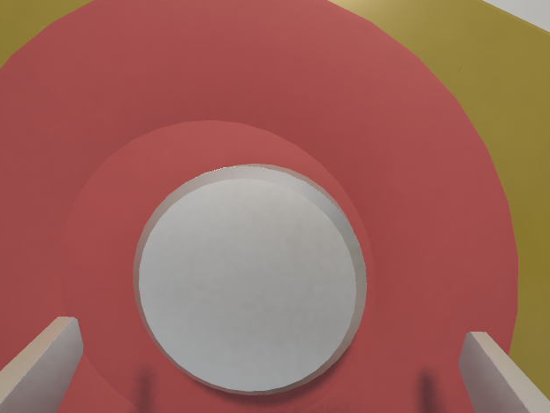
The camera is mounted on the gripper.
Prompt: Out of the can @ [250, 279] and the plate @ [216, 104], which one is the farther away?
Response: The plate

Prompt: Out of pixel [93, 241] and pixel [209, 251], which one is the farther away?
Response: Pixel [93, 241]

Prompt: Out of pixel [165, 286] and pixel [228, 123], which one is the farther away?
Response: Pixel [228, 123]

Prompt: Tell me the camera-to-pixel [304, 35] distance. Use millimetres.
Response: 160mm

